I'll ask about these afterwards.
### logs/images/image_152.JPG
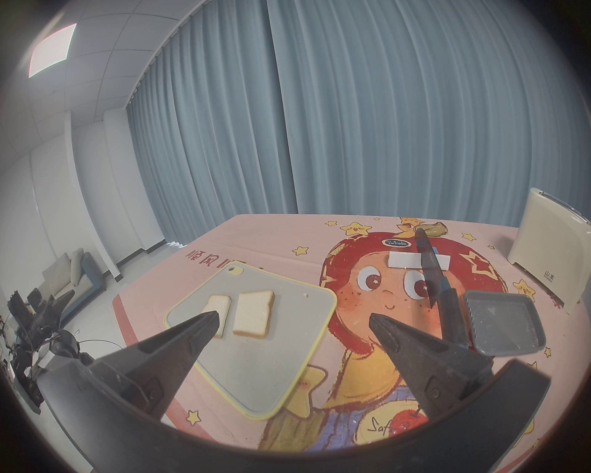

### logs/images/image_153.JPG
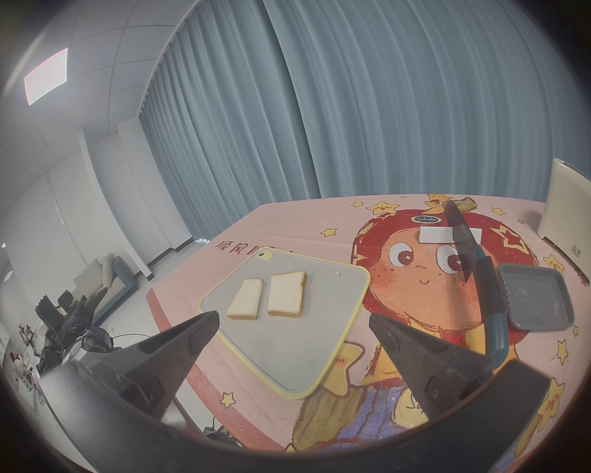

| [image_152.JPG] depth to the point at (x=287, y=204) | 1126 mm |
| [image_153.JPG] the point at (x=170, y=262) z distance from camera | 2507 mm |
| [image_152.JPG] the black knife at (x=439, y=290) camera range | 144 mm |
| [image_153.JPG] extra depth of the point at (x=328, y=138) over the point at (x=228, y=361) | 707 mm |
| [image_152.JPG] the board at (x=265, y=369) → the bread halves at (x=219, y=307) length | 123 mm |
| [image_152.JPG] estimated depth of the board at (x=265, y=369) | 147 mm |
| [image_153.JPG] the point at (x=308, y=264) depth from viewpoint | 281 mm |
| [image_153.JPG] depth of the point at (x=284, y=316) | 200 mm |
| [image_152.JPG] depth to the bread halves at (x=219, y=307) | 227 mm |
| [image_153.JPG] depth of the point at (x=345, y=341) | 152 mm |
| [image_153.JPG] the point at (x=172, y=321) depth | 236 mm |
